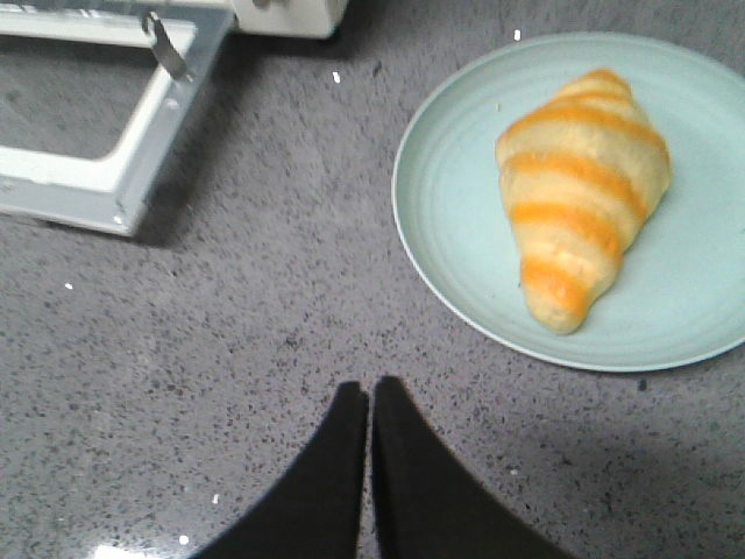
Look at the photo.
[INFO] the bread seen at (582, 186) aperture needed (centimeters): 8
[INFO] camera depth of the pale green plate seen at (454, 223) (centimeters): 31
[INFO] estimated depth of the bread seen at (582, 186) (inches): 10
